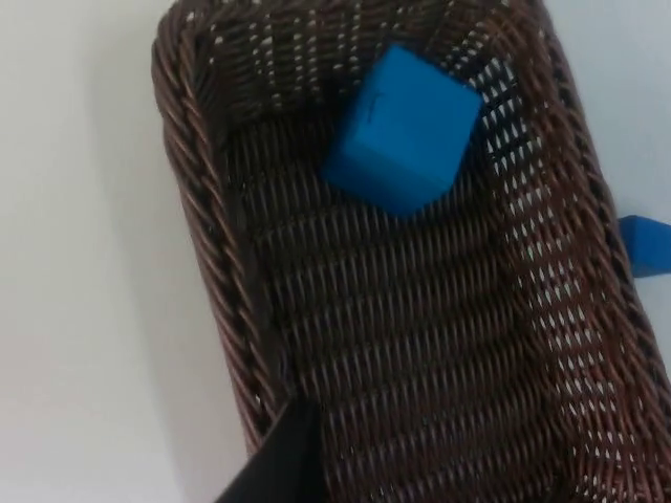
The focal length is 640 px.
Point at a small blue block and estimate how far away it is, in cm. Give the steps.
Position in the image: (646, 236)
Edges: (645, 218), (645, 276)
Span in pixels = 276 - 218 = 58 px
True span ≈ 3.2 cm
Distance = focal length * true span / span in pixels = 640 * 3.2 / 58 = 35.3 cm
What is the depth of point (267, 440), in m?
0.127
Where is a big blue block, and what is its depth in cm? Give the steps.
Position in the image: (402, 141)
Edges: (372, 203), (439, 69)
Span in pixels = sqrt((439 - 372)^2 + (203 - 69)^2) = 150 px
True span ≈ 6.9 cm
Distance = focal length * true span / span in pixels = 640 * 6.9 / 150 = 29.4 cm
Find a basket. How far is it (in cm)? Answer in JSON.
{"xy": [467, 340], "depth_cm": 33.4}
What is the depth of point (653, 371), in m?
0.298
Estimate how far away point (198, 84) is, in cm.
25.5
